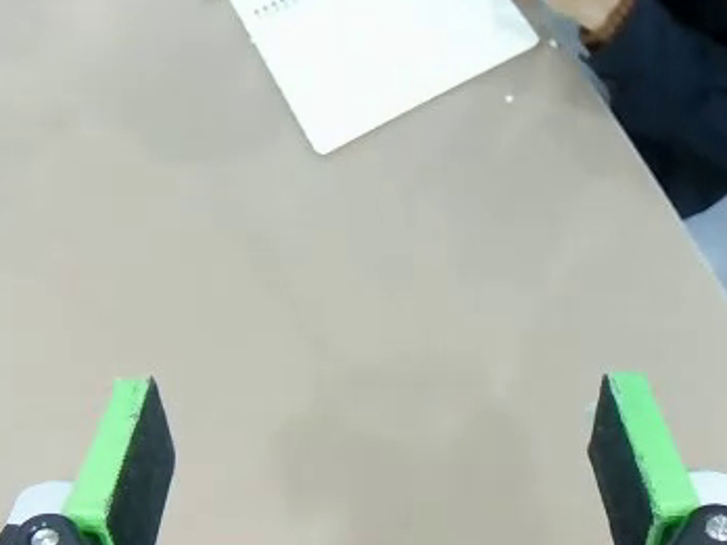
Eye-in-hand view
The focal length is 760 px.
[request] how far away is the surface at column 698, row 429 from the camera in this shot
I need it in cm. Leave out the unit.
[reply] 52.6
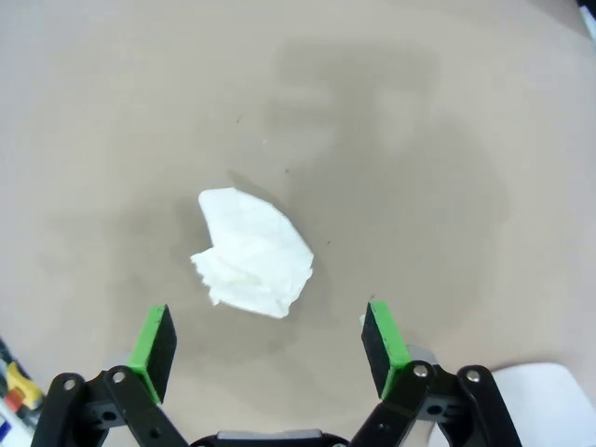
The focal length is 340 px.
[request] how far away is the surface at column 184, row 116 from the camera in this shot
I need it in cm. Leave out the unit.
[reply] 16.9
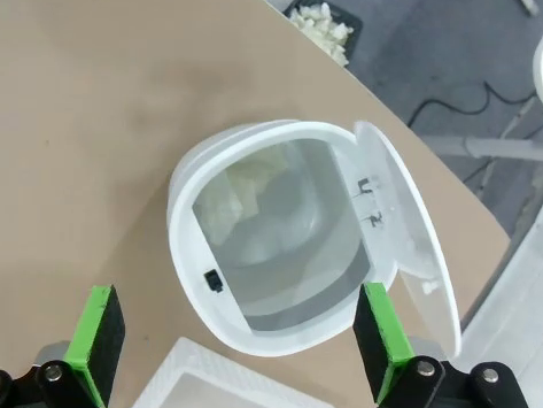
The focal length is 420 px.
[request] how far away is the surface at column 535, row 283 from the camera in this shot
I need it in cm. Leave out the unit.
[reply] 135.8
